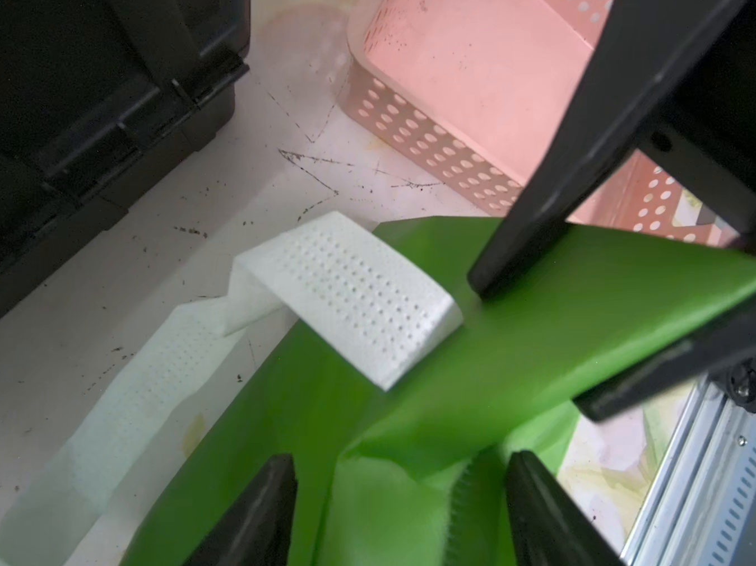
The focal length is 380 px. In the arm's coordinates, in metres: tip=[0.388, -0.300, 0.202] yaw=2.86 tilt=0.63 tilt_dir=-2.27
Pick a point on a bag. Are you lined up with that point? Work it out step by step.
Bag: at (402, 455)
Where the gripper would land if lowered vertically: (401, 474)
Gap right in the image ≈ -0.004 m
Gap up in the image ≈ 0.009 m
Image right, in the arm's axes = (cos(yaw), sin(yaw)) = (cos(2.86), sin(2.86)) = (-0.961, 0.278)
Image up, in the arm's axes = (-sin(yaw), cos(yaw)) = (-0.278, -0.961)
Move = gap right · image right + gap up · image up = -0.004 · (-0.961, 0.278) + 0.009 · (-0.278, -0.961) = (0.001, -0.010) m
New position = tip + move = (0.388, -0.300) + (0.001, -0.010) = (0.389, -0.310) m
Length of the move = √(0.001² + (-0.010)²) = 0.010 m
Lined up (within 0.02 m)? 0.010 < 0.02, so yes
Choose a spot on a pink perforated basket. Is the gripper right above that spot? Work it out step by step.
Pink perforated basket: at (476, 22)
Where the gripper would land if lowered vertically: (401, 474)
Gap right in the image ≈ 0.121 m
Gap up in the image ≈ 0.263 m
Image right, in the arm's axes = (cos(yaw), sin(yaw)) = (cos(2.86), sin(2.86)) = (-0.961, 0.278)
Image up, in the arm's axes = (-sin(yaw), cos(yaw)) = (-0.278, -0.961)
Move = gap right · image right + gap up · image up = 0.121 · (-0.961, 0.278) + 0.263 · (-0.278, -0.961) = (-0.189, -0.219) m
New position = tip + move = (0.388, -0.300) + (-0.189, -0.219) = (0.199, -0.519) m
Length of the move = √((-0.189)² + (-0.219)²) = 0.289 m
Lined up (within 0.02 m)? 0.289 ≥ 0.02, so no
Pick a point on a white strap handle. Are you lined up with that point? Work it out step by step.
White strap handle: at (364, 296)
Where the gripper would land if lowered vertically: (401, 474)
Gap right in the image ≈ -0.012 m
Gap up in the image ≈ 0.042 m
Image right, in the arm's axes = (cos(yaw), sin(yaw)) = (cos(2.86), sin(2.86)) = (-0.961, 0.278)
Image up, in the arm's axes = (-sin(yaw), cos(yaw)) = (-0.278, -0.961)
Move = gap right · image right + gap up · image up = -0.012 · (-0.961, 0.278) + 0.042 · (-0.278, -0.961) = (0.000, -0.044) m
New position = tip + move = (0.388, -0.300) + (0.000, -0.044) = (0.388, -0.344) m
Length of the move = √(0.000² + (-0.044)²) = 0.044 m
Lined up (within 0.02 m)? 0.044 ≥ 0.02, so no
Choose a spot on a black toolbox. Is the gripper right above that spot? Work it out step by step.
Black toolbox: at (58, 52)
Where the gripper would land if lowered vertically: (401, 474)
Gap right in the image ≈ -0.097 m
Gap up in the image ≈ 0.111 m
Image right, in the arm's axes = (cos(yaw), sin(yaw)) = (cos(2.86), sin(2.86)) = (-0.961, 0.278)
Image up, in the arm's axes = (-sin(yaw), cos(yaw)) = (-0.278, -0.961)
Move = gap right · image right + gap up · image up = -0.097 · (-0.961, 0.278) + 0.111 · (-0.278, -0.961) = (0.062, -0.134) m
New position = tip + move = (0.388, -0.300) + (0.062, -0.134) = (0.450, -0.434) m
Length of the move = √(0.062² + (-0.134)²) = 0.148 m
Lined up (within 0.02 m)? 0.148 ≥ 0.02, so no
